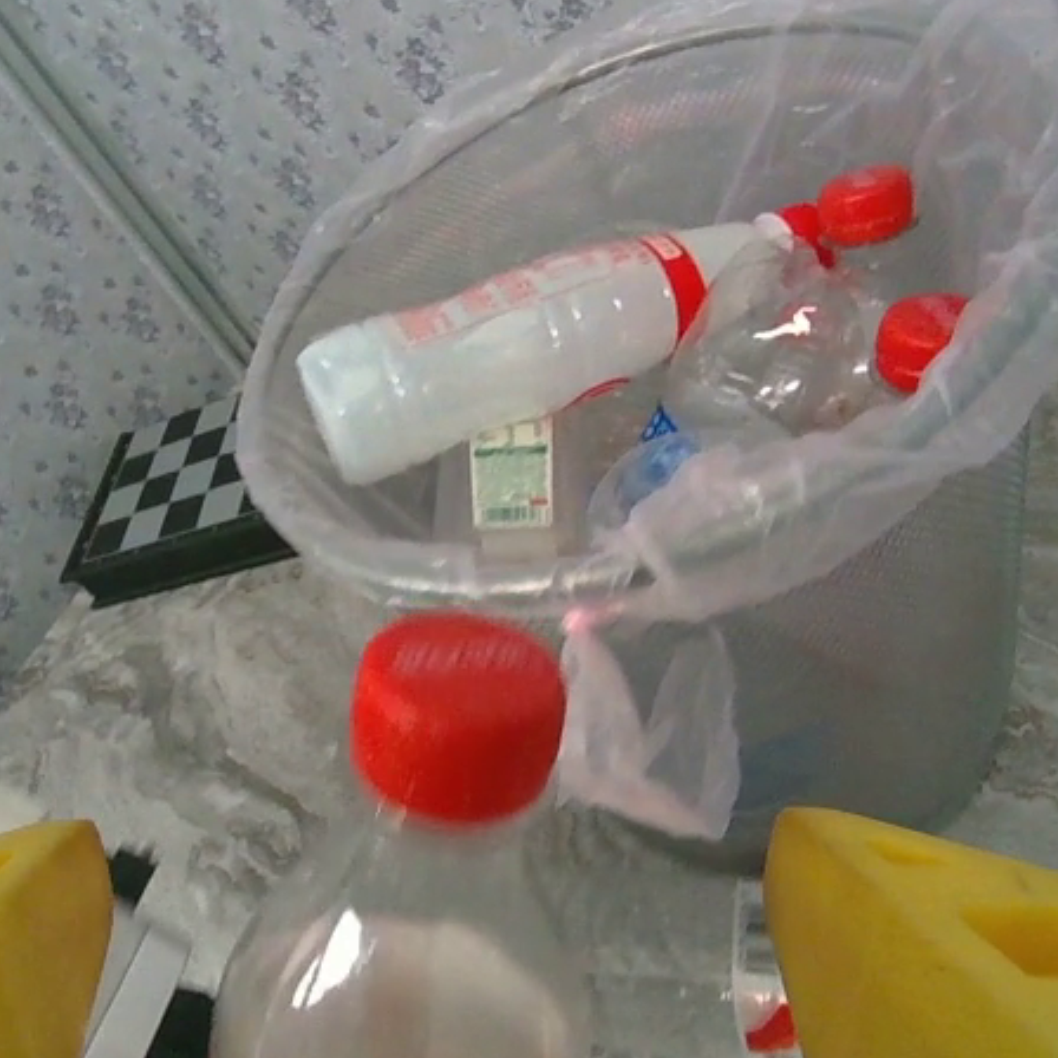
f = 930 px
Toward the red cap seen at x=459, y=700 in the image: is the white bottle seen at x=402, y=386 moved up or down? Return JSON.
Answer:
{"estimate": "down"}
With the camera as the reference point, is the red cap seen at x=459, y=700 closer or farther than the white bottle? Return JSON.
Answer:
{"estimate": "closer"}
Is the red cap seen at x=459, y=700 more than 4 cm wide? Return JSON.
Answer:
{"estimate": false}
